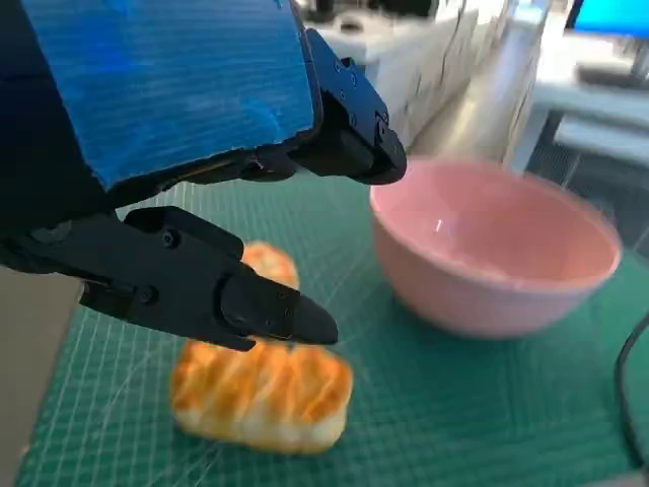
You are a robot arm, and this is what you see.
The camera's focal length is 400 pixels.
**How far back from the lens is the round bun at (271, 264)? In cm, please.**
31.7

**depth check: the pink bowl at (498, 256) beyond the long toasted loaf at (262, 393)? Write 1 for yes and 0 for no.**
1

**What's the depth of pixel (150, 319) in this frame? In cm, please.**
7.9

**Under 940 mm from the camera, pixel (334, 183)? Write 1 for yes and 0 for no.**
1

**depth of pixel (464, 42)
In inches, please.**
100.4

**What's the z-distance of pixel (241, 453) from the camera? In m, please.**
0.236

